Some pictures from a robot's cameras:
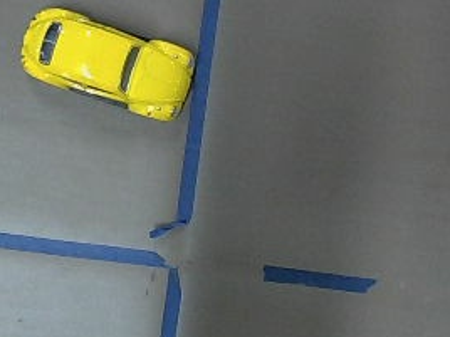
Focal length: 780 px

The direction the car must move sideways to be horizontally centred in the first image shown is right.
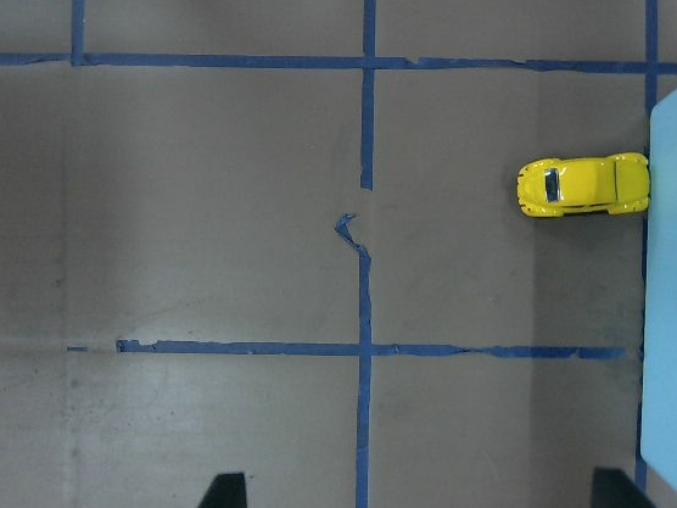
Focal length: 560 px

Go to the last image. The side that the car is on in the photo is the right.
